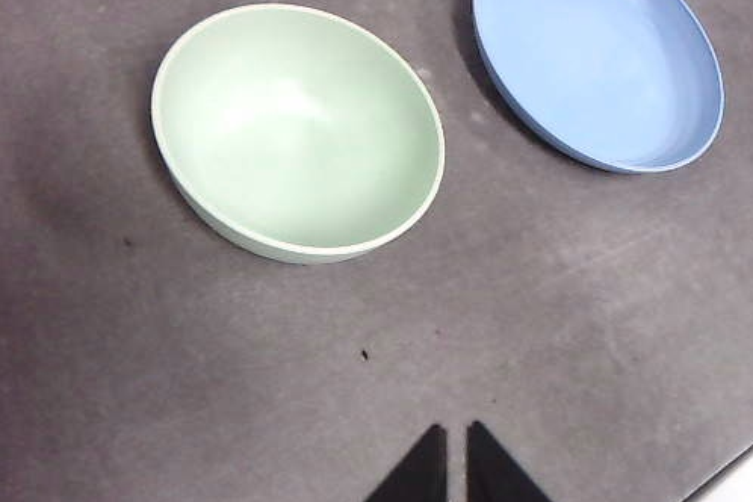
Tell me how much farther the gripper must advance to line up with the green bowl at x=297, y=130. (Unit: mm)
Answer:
Looks like 275 millimetres.
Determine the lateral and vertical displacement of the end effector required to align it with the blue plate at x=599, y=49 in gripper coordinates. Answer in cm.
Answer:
Go 10.2 centimetres right and 5.2 centimetres up.
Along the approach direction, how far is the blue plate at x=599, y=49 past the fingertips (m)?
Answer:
Around 0.426 metres forward.
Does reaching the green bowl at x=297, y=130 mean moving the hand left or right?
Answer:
Should be left.
